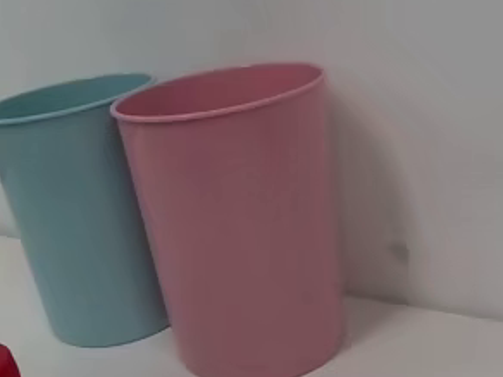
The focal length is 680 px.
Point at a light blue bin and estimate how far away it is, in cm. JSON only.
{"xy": [68, 186], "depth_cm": 55.8}
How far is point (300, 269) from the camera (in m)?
0.50
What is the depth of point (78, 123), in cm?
53.6
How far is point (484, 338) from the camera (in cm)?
53.5
